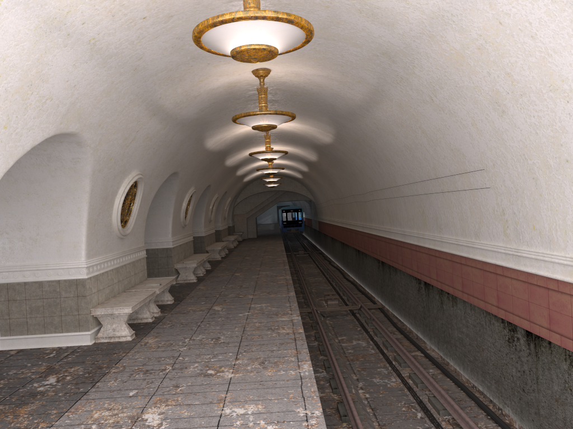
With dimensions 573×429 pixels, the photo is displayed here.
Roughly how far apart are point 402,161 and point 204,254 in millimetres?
8740

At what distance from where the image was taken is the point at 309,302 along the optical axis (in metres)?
14.4

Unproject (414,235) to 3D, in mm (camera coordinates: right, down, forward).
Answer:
(2551, 419, 9902)

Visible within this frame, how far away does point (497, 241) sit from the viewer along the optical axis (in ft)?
20.5

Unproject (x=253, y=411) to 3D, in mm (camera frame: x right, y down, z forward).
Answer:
(-297, 1789, 4500)

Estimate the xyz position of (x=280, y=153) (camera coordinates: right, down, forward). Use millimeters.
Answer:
(-161, -1517, 12399)

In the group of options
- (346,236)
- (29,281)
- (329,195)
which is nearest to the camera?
(29,281)

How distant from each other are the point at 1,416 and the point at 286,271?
10288mm

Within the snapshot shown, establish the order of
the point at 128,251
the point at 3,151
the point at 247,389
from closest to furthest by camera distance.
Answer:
1. the point at 3,151
2. the point at 247,389
3. the point at 128,251

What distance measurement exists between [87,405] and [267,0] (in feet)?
14.7

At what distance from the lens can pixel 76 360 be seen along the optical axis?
6486mm

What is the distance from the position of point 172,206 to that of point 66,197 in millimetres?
6059

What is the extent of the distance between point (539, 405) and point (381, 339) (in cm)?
483

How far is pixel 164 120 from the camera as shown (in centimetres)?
824

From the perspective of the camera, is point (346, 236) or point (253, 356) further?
point (346, 236)

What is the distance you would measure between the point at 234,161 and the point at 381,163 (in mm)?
8243

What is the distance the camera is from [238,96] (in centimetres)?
916

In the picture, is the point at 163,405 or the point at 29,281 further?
the point at 29,281

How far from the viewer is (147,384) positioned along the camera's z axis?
538cm

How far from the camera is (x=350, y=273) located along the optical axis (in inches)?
793

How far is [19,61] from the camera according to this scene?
13.4 ft

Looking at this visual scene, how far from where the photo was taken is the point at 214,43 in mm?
4024
